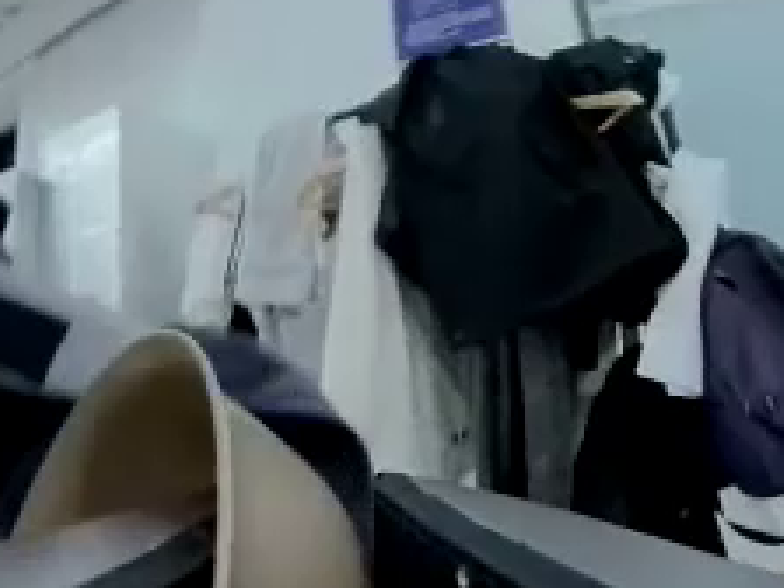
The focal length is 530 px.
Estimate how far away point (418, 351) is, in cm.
93.0
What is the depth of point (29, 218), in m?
1.512
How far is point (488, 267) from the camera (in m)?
0.747
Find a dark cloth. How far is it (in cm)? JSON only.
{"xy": [516, 218], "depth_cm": 74.1}
